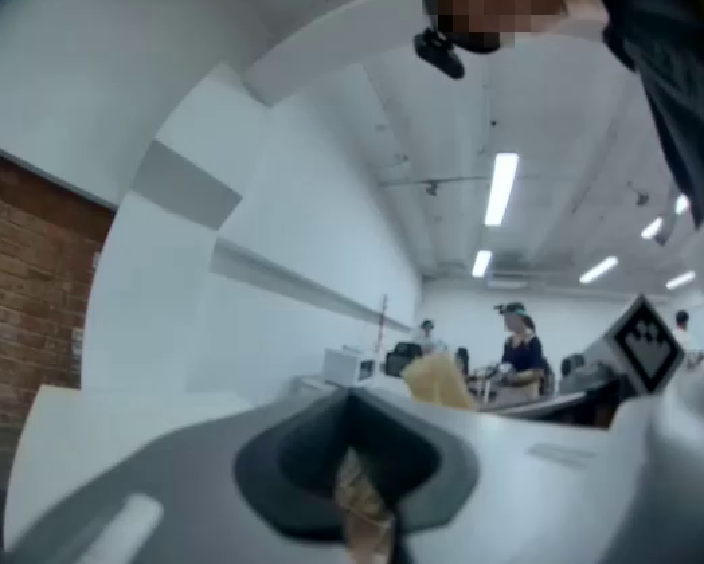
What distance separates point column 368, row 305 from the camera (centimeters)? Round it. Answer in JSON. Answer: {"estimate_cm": 228}
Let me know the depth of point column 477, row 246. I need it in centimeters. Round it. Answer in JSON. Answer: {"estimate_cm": 396}
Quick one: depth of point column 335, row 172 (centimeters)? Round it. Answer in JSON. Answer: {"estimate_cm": 161}
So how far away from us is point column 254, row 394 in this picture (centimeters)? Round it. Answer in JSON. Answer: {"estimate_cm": 109}
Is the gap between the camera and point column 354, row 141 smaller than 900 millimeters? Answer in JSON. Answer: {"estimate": false}
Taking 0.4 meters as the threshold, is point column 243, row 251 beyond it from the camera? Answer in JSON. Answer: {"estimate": true}
